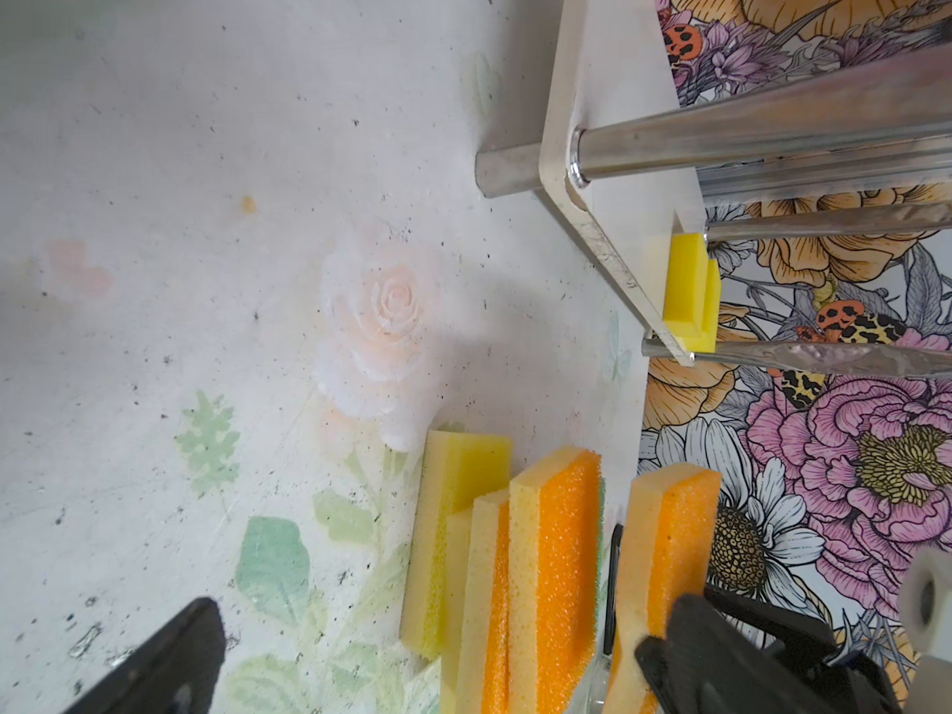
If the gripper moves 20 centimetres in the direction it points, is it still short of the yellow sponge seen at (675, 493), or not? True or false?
false
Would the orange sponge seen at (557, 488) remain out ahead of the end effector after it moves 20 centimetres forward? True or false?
false
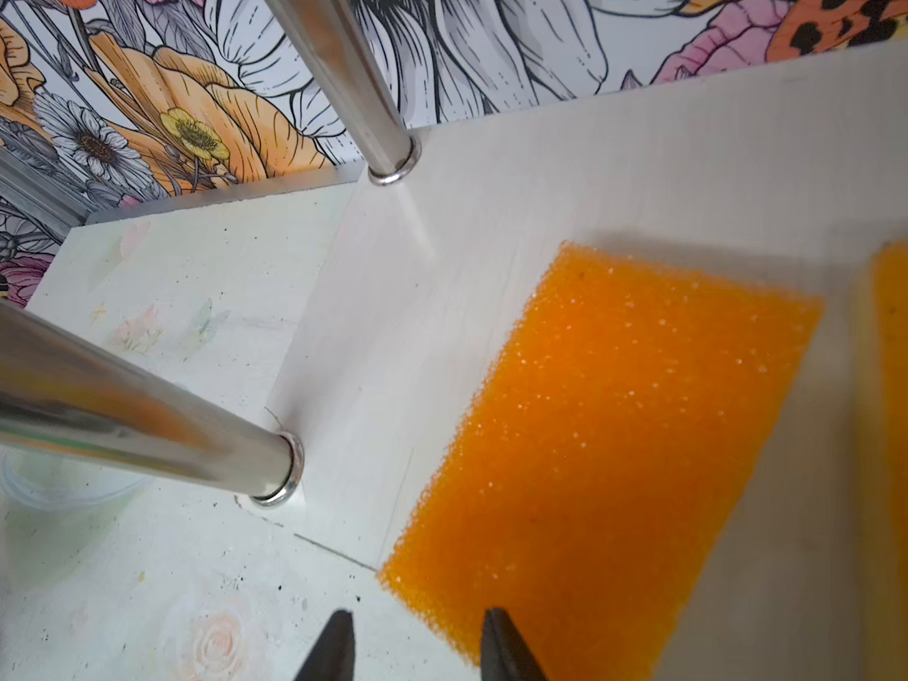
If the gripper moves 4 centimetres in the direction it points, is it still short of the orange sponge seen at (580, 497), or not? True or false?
false
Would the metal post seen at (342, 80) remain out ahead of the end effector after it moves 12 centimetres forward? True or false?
true
